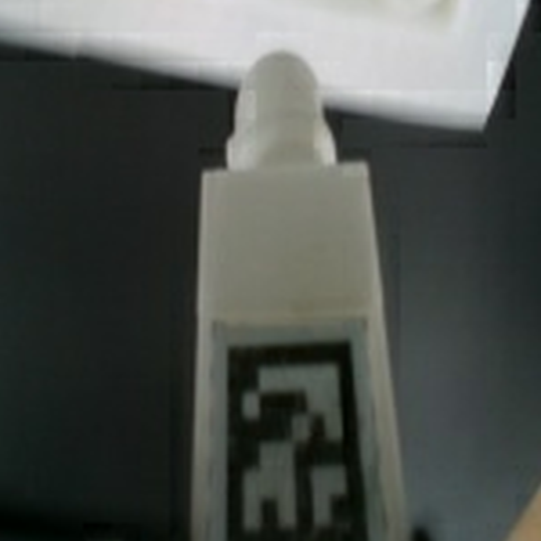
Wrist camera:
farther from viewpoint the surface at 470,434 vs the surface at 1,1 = the surface at 470,434
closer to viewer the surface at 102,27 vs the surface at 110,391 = the surface at 102,27
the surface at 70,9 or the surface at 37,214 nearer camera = the surface at 70,9
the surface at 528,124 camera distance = 28.3 centimetres
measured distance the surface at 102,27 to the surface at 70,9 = 1.2 centimetres
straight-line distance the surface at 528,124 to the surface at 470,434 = 16.7 centimetres
